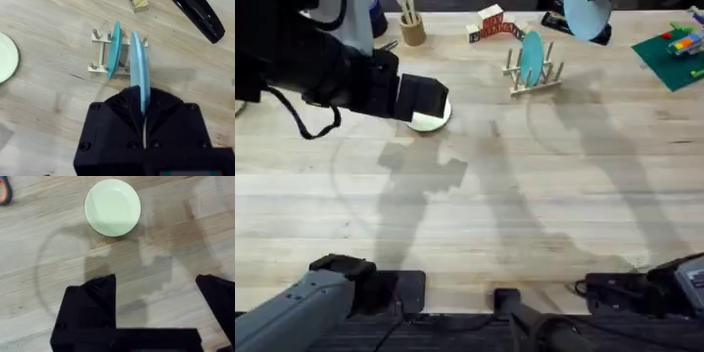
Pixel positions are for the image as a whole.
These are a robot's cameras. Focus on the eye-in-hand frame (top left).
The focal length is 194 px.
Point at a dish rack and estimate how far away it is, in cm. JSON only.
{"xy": [103, 52], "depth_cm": 43.3}
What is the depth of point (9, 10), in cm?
41.8
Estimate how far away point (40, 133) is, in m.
0.416
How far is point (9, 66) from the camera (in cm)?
40.7
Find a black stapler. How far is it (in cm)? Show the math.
Pixel: (195, 9)
Edges: (187, 16), (205, 0)
Size in the image = sqrt((205 - 187)^2 + (16 - 0)^2) = 24 px
Actual size ≈ 5.8 cm
Depth = focal length * actual size / size in the image = 194 * 5.8 / 24 = 46.9 cm
